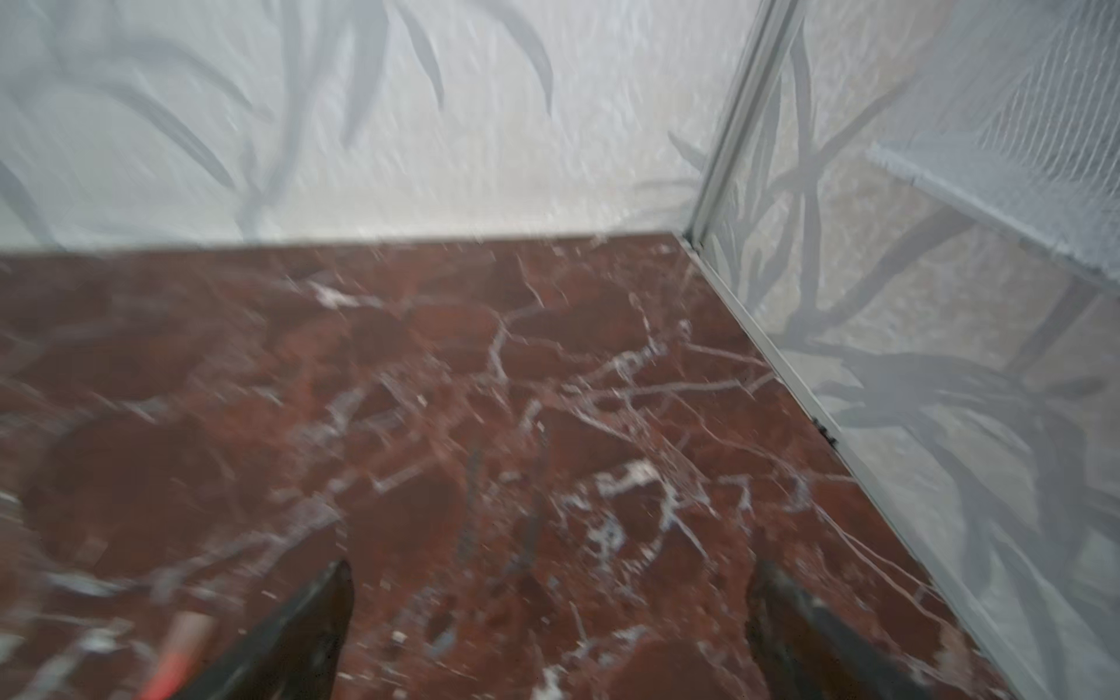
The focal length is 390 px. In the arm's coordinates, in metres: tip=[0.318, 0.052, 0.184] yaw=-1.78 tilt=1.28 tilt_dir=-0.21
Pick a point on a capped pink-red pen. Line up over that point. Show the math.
Capped pink-red pen: pixel (175, 655)
Going straight down, the gripper lands: below the image
Offset right in the image ≈ -0.183 m
Offset up in the image ≈ 0.015 m
Image right, in the arm's axes = (cos(yaw), sin(yaw)) = (cos(-1.78), sin(-1.78)) = (-0.208, -0.978)
Image up, in the arm's axes = (-sin(yaw), cos(yaw)) = (0.978, -0.208)
Move = offset right × image right + offset up × image up = -0.183 × (-0.208, -0.978) + 0.015 × (0.978, -0.208) = (0.053, 0.176) m
New position = tip + move = (0.318, 0.052) + (0.053, 0.176) = (0.371, 0.228) m
Length of the move = √(0.053² + 0.176²) = 0.184 m
Lined up before moving (within 0.02 m)? 0.184 ≥ 0.02, so no
